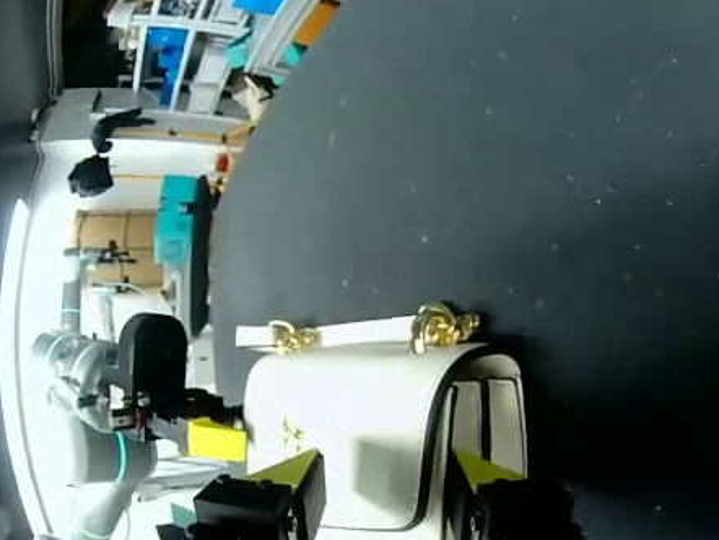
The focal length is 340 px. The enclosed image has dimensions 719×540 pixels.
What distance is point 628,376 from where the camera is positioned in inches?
3.20

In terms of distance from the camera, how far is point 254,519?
0.059 meters

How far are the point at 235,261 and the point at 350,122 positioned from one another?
1.180ft

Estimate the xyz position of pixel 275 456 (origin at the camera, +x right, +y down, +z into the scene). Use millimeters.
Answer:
(-51, 106, 175)

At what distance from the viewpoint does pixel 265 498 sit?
67mm

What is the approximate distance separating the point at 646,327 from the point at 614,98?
0.274ft

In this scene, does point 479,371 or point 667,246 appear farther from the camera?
point 479,371

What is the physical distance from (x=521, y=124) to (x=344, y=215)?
14.3cm

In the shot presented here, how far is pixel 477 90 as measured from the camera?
0.484ft

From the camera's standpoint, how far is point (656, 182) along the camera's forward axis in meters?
0.079

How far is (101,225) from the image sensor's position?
261.0 cm

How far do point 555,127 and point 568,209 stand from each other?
3.5 cm

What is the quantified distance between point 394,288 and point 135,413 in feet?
0.769

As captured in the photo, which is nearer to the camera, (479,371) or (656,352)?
(656,352)

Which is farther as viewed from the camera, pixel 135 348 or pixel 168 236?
pixel 168 236

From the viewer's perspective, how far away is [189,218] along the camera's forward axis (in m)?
1.326

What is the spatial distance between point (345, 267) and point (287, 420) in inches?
4.28

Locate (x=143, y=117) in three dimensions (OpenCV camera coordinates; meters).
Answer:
(-2.093, -1.562, 2.653)

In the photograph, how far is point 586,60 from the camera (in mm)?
98

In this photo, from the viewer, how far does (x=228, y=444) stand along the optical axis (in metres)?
0.187

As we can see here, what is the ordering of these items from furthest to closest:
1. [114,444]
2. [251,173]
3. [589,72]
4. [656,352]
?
[251,173]
[114,444]
[589,72]
[656,352]

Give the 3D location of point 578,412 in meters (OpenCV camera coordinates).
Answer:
(0.076, 0.047, 0.094)

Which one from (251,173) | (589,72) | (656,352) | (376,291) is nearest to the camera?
(656,352)
